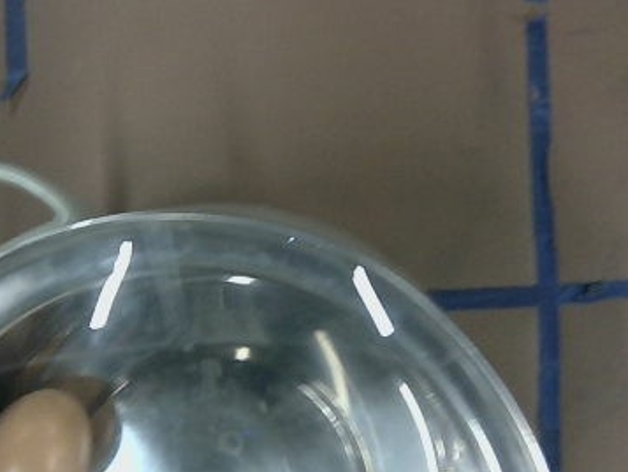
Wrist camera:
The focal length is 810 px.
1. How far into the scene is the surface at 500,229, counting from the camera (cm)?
37.9 centimetres.
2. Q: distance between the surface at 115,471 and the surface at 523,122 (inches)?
Looks like 9.4 inches.
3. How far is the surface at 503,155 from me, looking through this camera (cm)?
Maybe 37.8 centimetres.
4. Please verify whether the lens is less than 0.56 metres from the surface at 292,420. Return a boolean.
True
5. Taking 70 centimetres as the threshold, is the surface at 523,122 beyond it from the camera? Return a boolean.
False
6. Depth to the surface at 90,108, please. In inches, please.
I'd say 14.9 inches.
